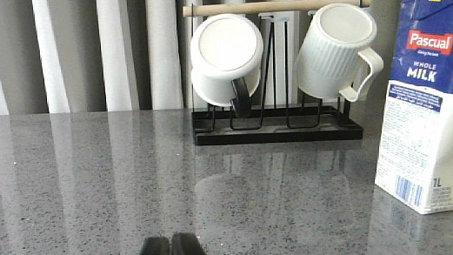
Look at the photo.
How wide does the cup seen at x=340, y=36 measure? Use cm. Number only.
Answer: 9.7
